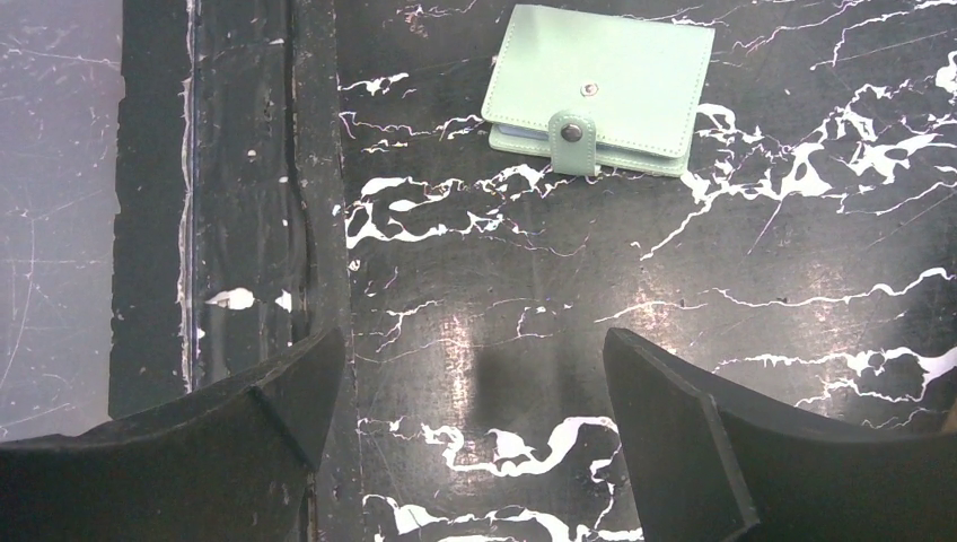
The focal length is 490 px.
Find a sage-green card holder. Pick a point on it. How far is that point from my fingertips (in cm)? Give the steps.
Where the fingertips would meet: pixel (473, 339), depth ≈ 14.9 cm
Sage-green card holder: pixel (593, 95), depth ≈ 24.6 cm
Ahead = object depth - fingertip depth = 24.6 - 14.9 = 9.7 cm
Right of the fingertips ≈ 5.9 cm
Down from the fingertips ≈ -11.0 cm
Total distance = √(ahead² + right² + down²) = √(9.7² + 5.9² + (-11.0)²) = 15.8 cm
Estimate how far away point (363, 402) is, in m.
0.260
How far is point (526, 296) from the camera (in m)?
0.254
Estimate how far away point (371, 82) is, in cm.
29.3
